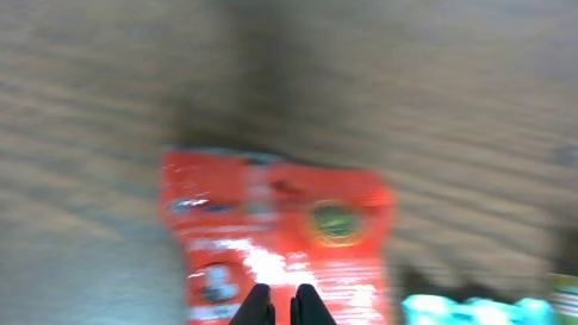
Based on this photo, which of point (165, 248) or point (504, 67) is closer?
point (165, 248)

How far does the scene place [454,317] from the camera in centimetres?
19.1

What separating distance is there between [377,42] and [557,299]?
18.1cm

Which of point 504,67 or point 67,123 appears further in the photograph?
point 504,67

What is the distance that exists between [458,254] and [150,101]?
0.190 m

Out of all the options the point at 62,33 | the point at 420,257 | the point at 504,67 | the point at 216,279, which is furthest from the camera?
the point at 504,67

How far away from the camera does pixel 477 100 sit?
244 millimetres

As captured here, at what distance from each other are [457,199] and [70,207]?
0.209 m

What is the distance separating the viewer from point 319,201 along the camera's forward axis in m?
0.188

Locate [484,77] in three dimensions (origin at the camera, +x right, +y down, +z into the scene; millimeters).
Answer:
(124, -54, 248)

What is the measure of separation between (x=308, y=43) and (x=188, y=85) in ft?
0.238

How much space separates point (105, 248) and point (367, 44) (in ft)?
0.598

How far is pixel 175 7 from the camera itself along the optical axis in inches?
8.25

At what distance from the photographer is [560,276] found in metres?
0.226

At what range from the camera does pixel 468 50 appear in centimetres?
24.9

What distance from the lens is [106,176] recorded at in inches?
7.37

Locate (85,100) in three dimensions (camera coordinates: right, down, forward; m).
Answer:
(-0.102, -0.031, 0.191)

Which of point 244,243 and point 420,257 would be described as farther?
point 420,257

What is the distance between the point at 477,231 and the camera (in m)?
0.229

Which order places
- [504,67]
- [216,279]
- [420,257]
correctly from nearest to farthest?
[216,279] → [420,257] → [504,67]

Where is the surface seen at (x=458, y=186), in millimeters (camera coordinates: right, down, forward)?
(100, 14, 231)

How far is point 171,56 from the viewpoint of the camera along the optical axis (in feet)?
0.671

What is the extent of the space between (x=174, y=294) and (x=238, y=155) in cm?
7.6
